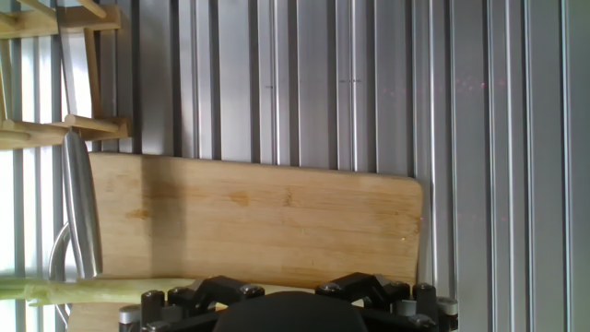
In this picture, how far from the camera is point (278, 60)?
Point (278, 60) sits about 42.4 cm away.
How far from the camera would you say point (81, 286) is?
Approximately 39.1 cm.
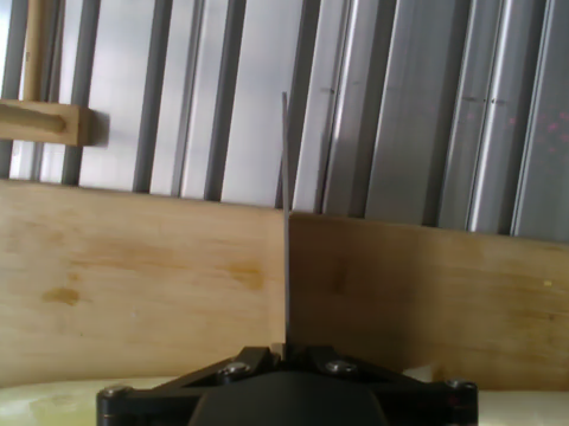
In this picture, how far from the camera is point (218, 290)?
Point (218, 290) sits about 28.3 cm away.
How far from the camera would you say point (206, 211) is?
Approximately 28.1 cm.
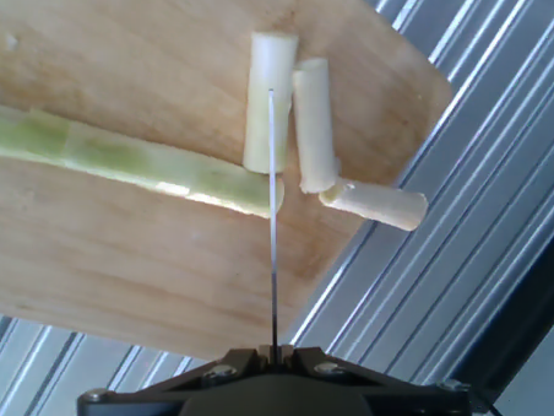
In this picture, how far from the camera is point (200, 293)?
Point (200, 293) sits about 33.4 cm away.
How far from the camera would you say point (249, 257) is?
Approximately 33.5 cm.
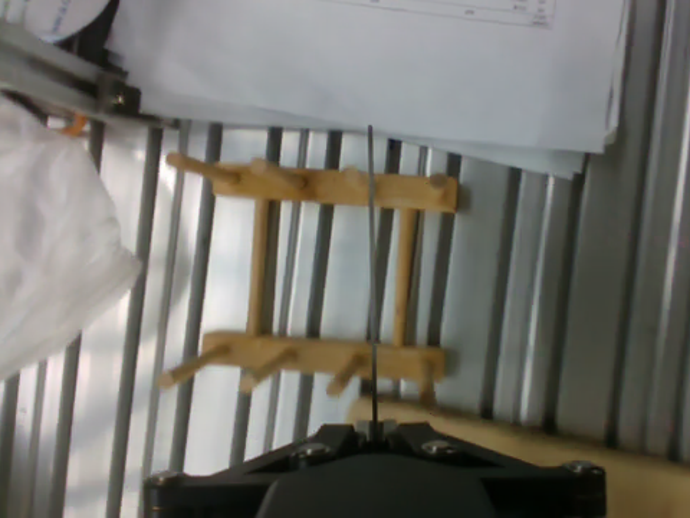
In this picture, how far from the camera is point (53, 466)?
Point (53, 466) sits about 44.6 cm away.
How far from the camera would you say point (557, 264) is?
Approximately 40.4 cm.
